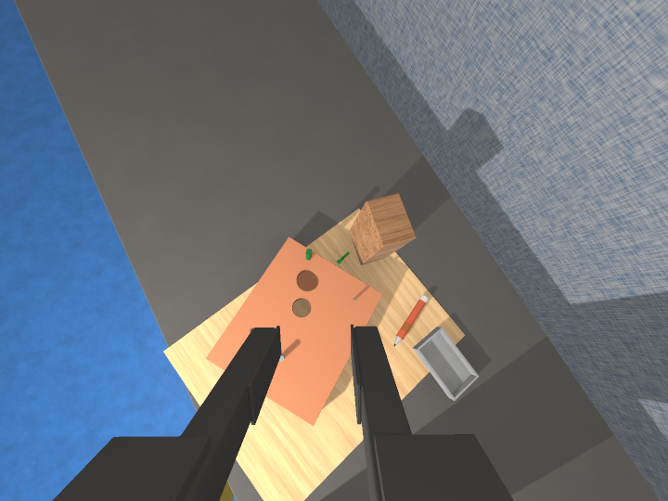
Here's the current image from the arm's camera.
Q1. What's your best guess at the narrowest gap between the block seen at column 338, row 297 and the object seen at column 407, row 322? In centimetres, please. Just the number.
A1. 5.9

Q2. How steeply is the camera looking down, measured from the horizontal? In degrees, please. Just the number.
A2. 75

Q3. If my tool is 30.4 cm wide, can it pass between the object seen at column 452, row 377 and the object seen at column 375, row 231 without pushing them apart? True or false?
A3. false

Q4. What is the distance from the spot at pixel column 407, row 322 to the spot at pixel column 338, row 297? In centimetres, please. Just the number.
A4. 13.0

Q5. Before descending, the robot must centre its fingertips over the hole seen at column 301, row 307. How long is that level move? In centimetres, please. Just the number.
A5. 2.0

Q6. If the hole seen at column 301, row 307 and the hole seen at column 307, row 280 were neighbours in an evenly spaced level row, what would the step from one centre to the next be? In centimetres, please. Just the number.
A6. 4.4

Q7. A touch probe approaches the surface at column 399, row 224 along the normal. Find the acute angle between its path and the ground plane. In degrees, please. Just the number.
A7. 90

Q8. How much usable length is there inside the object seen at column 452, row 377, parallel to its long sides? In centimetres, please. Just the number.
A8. 9.1

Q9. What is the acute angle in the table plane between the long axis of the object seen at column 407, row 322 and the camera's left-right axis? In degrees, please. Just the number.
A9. 53

